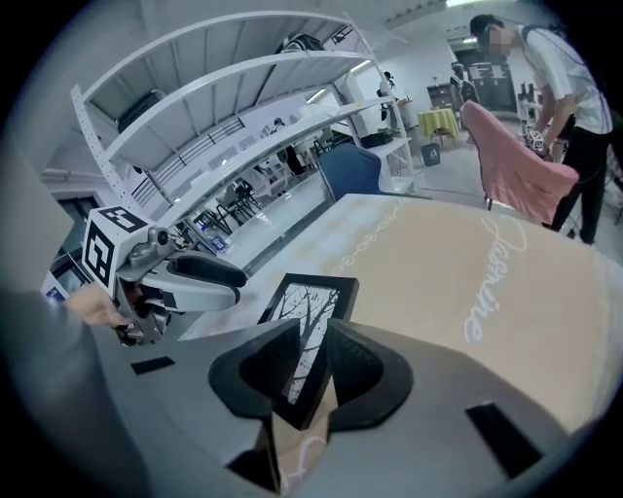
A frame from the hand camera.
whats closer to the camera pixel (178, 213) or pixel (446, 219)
Pixel (446, 219) is nearer.
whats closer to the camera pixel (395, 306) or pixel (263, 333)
Pixel (263, 333) is nearer.
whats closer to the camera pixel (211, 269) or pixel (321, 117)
Pixel (211, 269) is nearer.
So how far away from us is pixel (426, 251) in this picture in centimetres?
I'd say 14.8 centimeters.
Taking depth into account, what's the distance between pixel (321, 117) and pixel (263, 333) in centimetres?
Around 97.9 centimeters.
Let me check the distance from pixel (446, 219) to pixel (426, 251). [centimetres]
Around 6.5 centimeters, point to point.
